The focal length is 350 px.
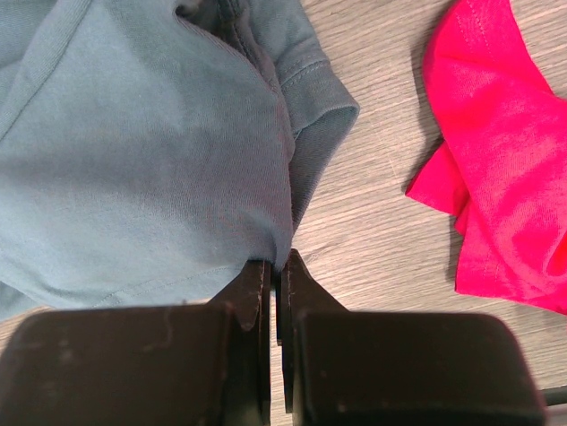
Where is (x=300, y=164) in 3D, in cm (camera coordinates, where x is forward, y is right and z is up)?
(16.4, 0.8, 2.3)

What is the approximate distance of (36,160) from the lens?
16.7 cm

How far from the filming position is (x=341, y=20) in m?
0.160

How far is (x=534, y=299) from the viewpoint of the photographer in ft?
0.633

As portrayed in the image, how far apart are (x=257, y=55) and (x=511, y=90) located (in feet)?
0.358

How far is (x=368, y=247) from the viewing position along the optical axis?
20.6cm

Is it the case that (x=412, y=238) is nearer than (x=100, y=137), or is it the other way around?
(x=100, y=137)

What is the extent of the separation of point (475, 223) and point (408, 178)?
0.041 m

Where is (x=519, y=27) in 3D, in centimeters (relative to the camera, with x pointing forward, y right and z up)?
(15.6, 10.6, 8.4)

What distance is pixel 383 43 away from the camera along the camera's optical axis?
0.163 meters

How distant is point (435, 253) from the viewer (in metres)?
0.204

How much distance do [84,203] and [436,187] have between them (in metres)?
0.173

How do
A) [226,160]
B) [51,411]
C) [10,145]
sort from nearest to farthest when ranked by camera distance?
[51,411]
[226,160]
[10,145]

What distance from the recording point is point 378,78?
6.65 inches

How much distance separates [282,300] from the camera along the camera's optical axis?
0.088 meters

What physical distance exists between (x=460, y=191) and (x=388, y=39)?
8.4 cm

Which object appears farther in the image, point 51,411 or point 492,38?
point 492,38

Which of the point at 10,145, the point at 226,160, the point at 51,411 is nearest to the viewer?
the point at 51,411

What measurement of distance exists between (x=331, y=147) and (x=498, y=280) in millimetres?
124

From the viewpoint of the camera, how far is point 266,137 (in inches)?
5.69

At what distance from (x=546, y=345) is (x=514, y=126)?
0.537ft

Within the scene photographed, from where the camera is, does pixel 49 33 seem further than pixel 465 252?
No

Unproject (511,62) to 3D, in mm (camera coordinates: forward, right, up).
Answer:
(153, 101, 67)
